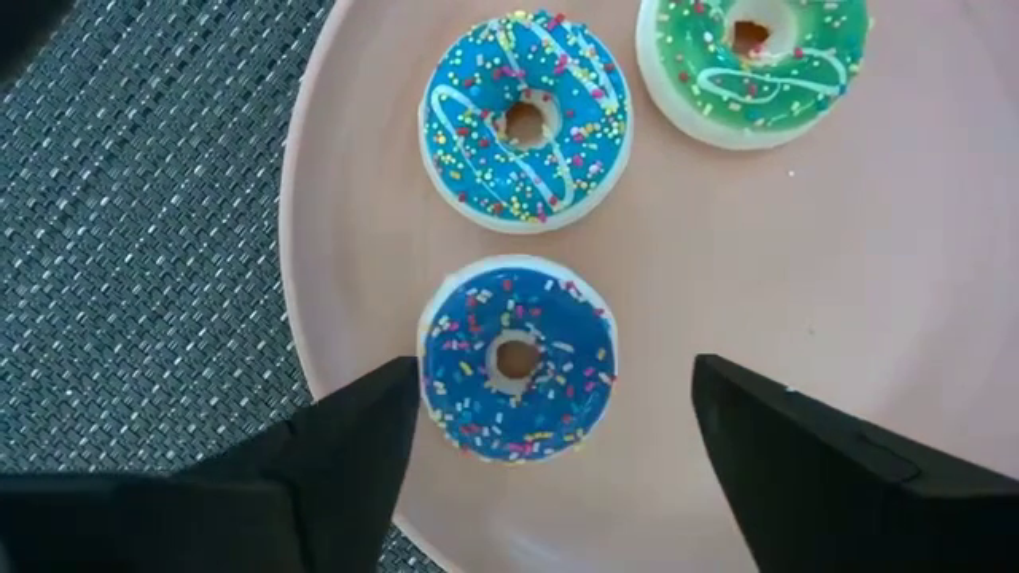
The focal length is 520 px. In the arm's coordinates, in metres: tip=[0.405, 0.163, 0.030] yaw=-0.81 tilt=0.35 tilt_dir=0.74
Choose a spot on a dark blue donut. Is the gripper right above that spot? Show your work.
Dark blue donut: pixel (518, 362)
Where the gripper would land: (558, 378)
Gap right in the image ~ -0.009 m
Gap up in the image ~ 0.003 m
Image right, in the arm's axes = (cos(yaw), sin(yaw)) = (cos(-0.81), sin(-0.81)) = (0.689, -0.724)
Image up, in the arm's axes = (-sin(yaw), cos(yaw)) = (0.724, 0.689)
Move = gap right * image right + gap up * image up = -0.009 * (0.689, -0.724) + 0.003 * (0.724, 0.689) = (-0.004, 0.009) m
New position = tip + move = (0.405, 0.163) + (-0.004, 0.009) = (0.401, 0.172) m
Distance to move = sqrt((-0.004)**2 + 0.009**2) = 0.010 m
Lined up (within 0.02 m)? 0.010 < 0.02, so yes
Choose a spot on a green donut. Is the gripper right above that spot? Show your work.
Green donut: pixel (752, 69)
Where the gripper would land: (558, 378)
Gap right in the image ~ 0.042 m
Gap up in the image ~ 0.068 m
Image right, in the arm's axes = (cos(yaw), sin(yaw)) = (cos(-0.81), sin(-0.81)) = (0.689, -0.724)
Image up, in the arm's axes = (-sin(yaw), cos(yaw)) = (0.724, 0.689)
Move = gap right * image right + gap up * image up = 0.042 * (0.689, -0.724) + 0.068 * (0.724, 0.689) = (0.078, 0.016) m
New position = tip + move = (0.405, 0.163) + (0.078, 0.016) = (0.483, 0.179) m
Distance to move = sqrt(0.078**2 + 0.016**2) = 0.080 m
Lined up (within 0.02 m)? 0.080 >= 0.02, so no
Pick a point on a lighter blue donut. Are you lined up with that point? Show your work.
Lighter blue donut: pixel (524, 118)
Where the gripper would land: (558, 378)
Gap right in the image ~ -0.007 m
Gap up in the image ~ 0.059 m
Image right, in the arm's axes = (cos(yaw), sin(yaw)) = (cos(-0.81), sin(-0.81)) = (0.689, -0.724)
Image up, in the arm's axes = (-sin(yaw), cos(yaw)) = (0.724, 0.689)
Move = gap right * image right + gap up * image up = -0.007 * (0.689, -0.724) + 0.059 * (0.724, 0.689) = (0.038, 0.046) m
New position = tip + move = (0.405, 0.163) + (0.038, 0.046) = (0.443, 0.209) m
Distance to move = sqrt(0.038**2 + 0.046**2) = 0.060 m
Lined up (within 0.02 m)? 0.060 >= 0.02, so no
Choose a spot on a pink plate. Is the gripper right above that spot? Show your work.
Pink plate: pixel (892, 271)
Where the gripper would land: (558, 378)
Gap right in the image ~ 0.087 m
Gap up in the image ~ 0.025 m
Image right, in the arm's axes = (cos(yaw), sin(yaw)) = (cos(-0.81), sin(-0.81)) = (0.689, -0.724)
Image up, in the arm's axes = (-sin(yaw), cos(yaw)) = (0.724, 0.689)
Move = gap right * image right + gap up * image up = 0.087 * (0.689, -0.724) + 0.025 * (0.724, 0.689) = (0.078, -0.046) m
New position = tip + move = (0.405, 0.163) + (0.078, -0.046) = (0.483, 0.117) m
Distance to move = sqrt(0.078**2 + (-0.046)**2) = 0.091 m
Lined up (within 0.02 m)? 0.091 >= 0.02, so no
